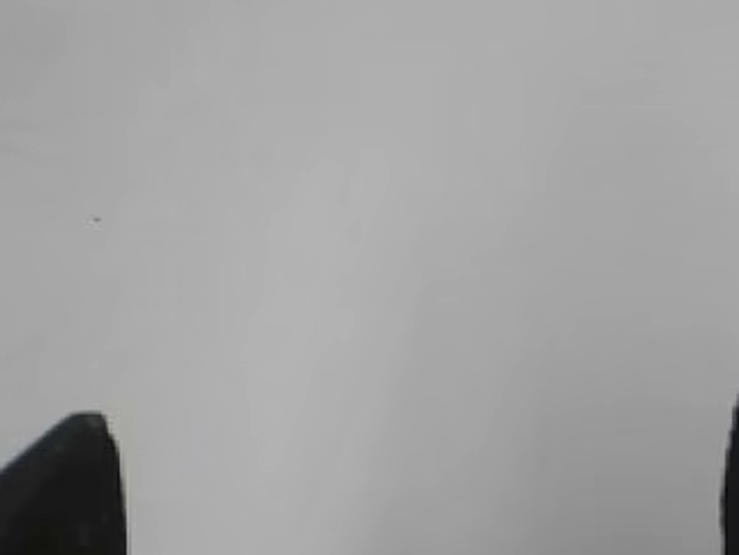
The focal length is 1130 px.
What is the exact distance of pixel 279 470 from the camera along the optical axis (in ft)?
1.154

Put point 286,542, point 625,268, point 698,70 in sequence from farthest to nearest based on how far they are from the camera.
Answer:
point 698,70
point 625,268
point 286,542

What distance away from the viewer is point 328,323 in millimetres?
380

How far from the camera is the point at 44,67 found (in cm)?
44.8

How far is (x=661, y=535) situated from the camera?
337 millimetres

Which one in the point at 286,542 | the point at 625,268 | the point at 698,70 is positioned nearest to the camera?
the point at 286,542

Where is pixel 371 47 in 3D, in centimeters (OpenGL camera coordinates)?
(0.1, 9.2, -45.0)

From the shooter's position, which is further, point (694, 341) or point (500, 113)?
point (500, 113)

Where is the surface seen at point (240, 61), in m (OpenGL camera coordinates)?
(-0.051, 0.086, -0.448)

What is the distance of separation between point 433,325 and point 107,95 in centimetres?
16.1

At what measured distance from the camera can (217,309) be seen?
1.260 feet

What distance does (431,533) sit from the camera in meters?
0.339

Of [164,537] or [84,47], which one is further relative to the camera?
[84,47]

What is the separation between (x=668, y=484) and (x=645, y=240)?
91 millimetres

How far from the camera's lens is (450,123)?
1.401 feet

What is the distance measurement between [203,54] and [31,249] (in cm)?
10.7

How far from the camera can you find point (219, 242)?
0.400 m

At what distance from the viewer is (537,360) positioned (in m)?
0.370

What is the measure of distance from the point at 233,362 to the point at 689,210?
0.559ft

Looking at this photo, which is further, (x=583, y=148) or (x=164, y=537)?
(x=583, y=148)

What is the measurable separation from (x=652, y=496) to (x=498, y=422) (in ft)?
0.171

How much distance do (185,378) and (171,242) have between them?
0.055 m

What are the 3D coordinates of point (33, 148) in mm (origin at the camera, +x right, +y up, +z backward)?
(-123, 48, -425)
